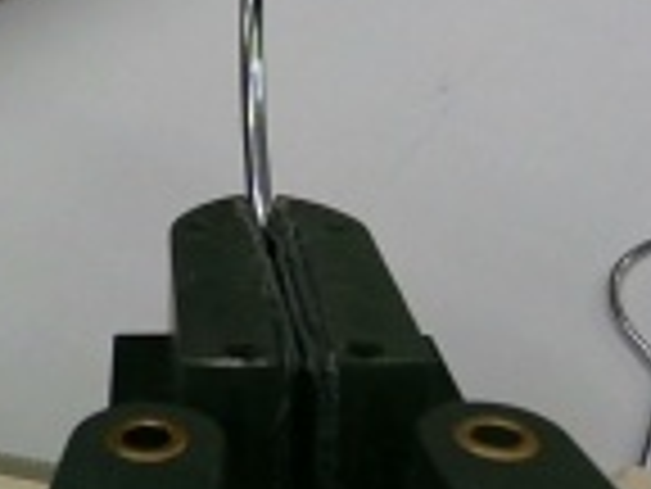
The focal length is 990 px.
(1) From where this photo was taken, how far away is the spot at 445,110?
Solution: 31.2 centimetres
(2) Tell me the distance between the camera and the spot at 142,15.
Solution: 36.1 centimetres
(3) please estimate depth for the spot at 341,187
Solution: 29.0 centimetres
